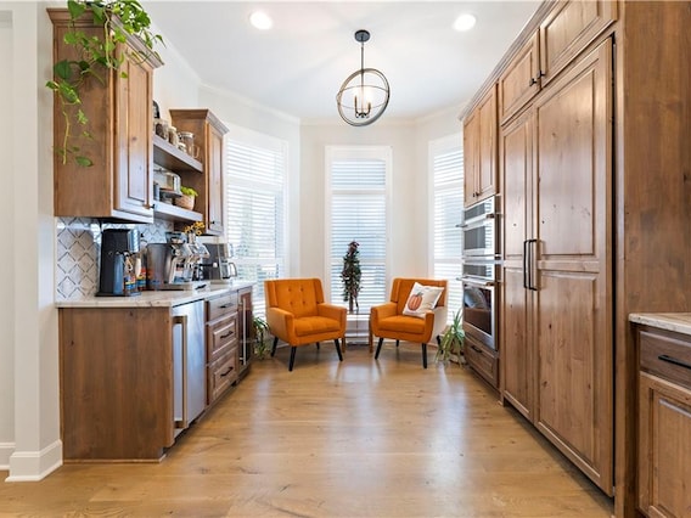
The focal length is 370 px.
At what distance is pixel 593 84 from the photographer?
1646 mm

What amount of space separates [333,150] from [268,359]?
2.78 meters

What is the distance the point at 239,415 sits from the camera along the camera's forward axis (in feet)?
9.02

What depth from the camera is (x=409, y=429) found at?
8.11 feet

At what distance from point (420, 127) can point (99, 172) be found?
391 centimetres

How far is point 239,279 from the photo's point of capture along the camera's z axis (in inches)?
171

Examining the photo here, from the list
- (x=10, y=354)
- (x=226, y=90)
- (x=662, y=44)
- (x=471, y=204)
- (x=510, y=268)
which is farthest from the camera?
(x=226, y=90)

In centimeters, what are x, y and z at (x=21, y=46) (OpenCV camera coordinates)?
(-167, -110, 198)

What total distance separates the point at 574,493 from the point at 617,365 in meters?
0.72

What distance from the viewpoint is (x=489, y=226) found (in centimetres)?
297

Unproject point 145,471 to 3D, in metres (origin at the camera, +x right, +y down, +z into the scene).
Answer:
(-1.08, 1.14, 2.04)

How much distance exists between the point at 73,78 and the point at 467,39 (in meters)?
2.88

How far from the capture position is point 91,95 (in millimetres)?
2078

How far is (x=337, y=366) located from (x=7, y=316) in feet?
8.74

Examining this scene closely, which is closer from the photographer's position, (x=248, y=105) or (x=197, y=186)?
(x=197, y=186)

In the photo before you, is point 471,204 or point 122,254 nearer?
point 122,254

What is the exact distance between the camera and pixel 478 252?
3236 millimetres

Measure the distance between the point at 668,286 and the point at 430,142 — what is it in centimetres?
373

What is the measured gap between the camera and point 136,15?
2.11 m

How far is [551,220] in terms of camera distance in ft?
6.63

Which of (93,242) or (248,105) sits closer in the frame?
(93,242)

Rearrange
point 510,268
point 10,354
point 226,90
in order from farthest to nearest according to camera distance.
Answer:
point 226,90, point 510,268, point 10,354

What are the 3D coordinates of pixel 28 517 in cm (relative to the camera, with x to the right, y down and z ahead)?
(-142, 116, 171)
